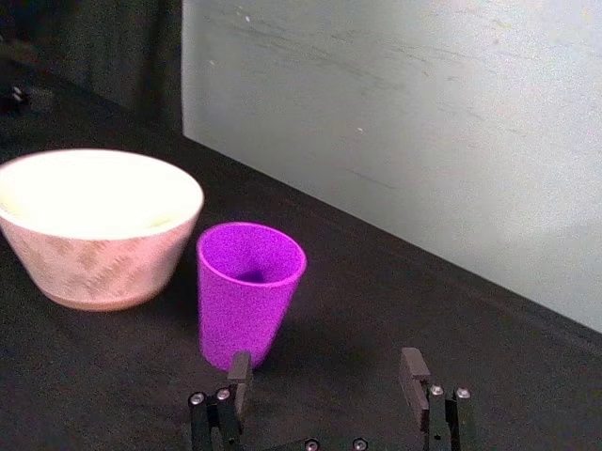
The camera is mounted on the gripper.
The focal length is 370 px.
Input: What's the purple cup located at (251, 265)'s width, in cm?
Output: approximately 5.7 centimetres
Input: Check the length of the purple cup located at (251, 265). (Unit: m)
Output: approximately 0.096 metres
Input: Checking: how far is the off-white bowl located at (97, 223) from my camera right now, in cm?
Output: approximately 31.5 centimetres
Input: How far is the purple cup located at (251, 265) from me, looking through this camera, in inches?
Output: approximately 10.3 inches
